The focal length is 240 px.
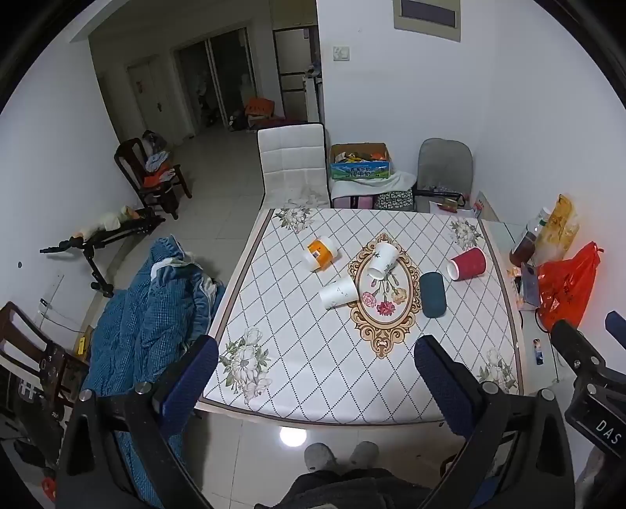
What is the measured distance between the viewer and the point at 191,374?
8.3 centimetres

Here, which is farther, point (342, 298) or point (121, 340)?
point (121, 340)

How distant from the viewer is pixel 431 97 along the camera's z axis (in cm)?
100.7

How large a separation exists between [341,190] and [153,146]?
315.9 centimetres

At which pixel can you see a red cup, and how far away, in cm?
[466, 263], 58.7 cm

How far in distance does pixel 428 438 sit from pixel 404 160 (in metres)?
1.627

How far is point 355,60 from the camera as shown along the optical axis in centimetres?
93.0

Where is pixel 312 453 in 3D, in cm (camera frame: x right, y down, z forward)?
(-1.3, 87.9, 87.7)

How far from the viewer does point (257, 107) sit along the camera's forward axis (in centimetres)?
330.5

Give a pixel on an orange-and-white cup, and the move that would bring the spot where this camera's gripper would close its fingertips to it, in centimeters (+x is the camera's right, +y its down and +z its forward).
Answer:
(320, 253), offset (1.5, -6.7, 52.1)

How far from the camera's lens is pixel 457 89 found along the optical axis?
909mm

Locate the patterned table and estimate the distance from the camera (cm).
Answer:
(313, 376), 50.7 cm

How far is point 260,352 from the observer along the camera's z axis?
0.552 metres

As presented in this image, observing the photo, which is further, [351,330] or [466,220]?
[466,220]

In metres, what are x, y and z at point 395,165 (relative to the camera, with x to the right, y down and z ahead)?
(0.528, -0.655, 1.414)

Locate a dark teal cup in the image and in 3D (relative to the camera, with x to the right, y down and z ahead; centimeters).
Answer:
(432,289), at (30.2, 5.9, 56.0)

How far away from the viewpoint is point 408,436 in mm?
905

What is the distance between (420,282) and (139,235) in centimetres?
257.1

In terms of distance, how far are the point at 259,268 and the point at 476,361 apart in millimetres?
670

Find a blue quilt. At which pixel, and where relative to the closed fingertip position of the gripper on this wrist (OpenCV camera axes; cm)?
(145, 313), offset (-77.6, 18.5, 75.6)

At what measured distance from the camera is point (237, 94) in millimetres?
3412

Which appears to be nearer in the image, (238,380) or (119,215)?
(238,380)
